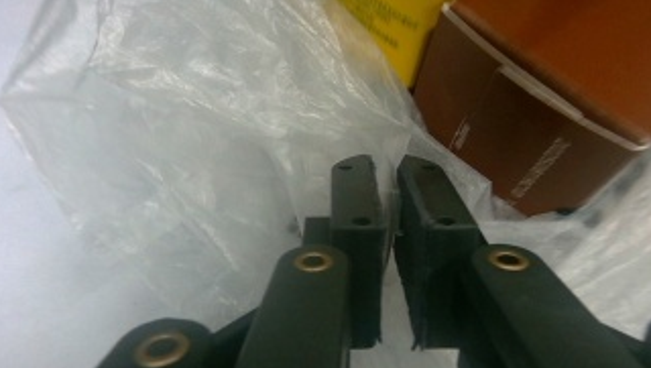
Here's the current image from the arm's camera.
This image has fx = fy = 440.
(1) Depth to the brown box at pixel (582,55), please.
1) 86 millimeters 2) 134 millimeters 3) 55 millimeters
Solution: 1
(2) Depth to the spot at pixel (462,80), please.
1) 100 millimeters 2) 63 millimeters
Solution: 1
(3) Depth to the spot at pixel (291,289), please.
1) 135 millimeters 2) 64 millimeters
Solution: 2
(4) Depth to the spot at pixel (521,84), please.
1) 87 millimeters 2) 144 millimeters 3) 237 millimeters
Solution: 1
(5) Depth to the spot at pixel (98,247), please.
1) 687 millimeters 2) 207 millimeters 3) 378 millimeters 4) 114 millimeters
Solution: 4
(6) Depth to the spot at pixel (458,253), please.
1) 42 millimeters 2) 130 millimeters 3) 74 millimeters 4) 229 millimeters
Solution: 3
